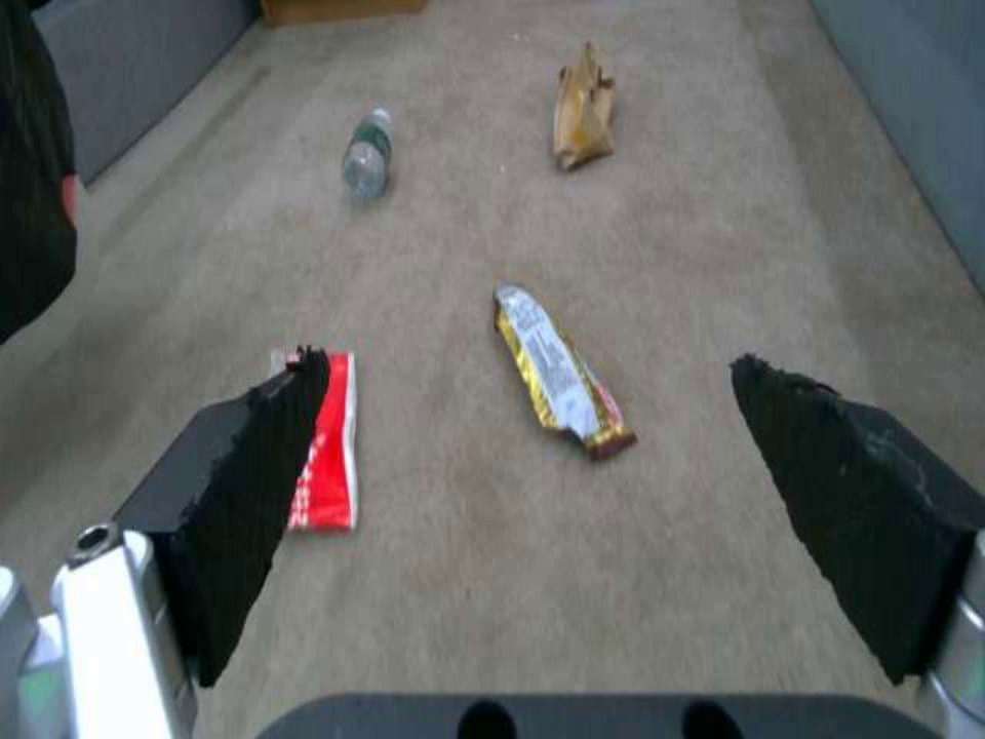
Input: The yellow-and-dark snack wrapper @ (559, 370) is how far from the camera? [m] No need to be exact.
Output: 0.45 m
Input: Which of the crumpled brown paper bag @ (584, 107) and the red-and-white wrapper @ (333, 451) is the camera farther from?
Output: the crumpled brown paper bag
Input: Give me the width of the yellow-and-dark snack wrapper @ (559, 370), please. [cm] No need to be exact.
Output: 5 cm
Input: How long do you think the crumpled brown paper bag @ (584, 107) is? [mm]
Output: 165 mm
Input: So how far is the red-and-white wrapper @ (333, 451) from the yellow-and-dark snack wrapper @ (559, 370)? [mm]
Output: 208 mm
